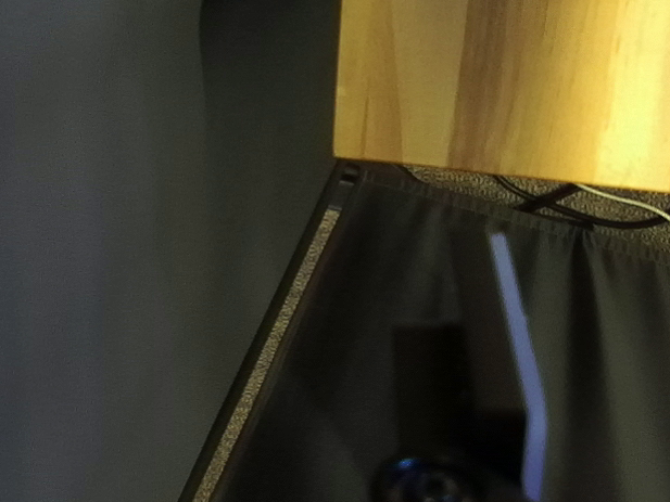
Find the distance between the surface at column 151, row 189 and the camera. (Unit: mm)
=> 613 mm from the camera.
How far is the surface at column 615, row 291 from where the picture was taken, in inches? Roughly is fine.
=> It's roughly 44 in from the lens.
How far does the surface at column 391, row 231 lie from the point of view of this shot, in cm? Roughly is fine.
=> I'd say 105 cm.
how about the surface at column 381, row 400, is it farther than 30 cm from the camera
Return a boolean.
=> True
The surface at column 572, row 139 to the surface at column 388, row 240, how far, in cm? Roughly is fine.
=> It's about 51 cm.
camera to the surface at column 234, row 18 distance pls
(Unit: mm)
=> Estimated at 715 mm.
